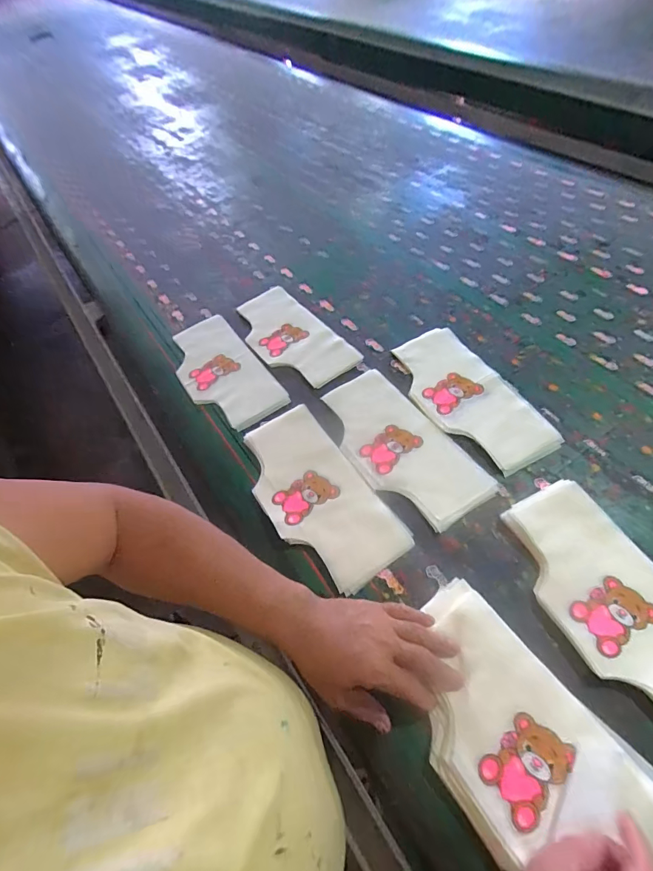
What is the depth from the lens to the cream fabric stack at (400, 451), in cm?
62.9
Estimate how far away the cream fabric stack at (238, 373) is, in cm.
75.9
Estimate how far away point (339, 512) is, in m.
0.587
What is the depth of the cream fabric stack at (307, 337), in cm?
78.9
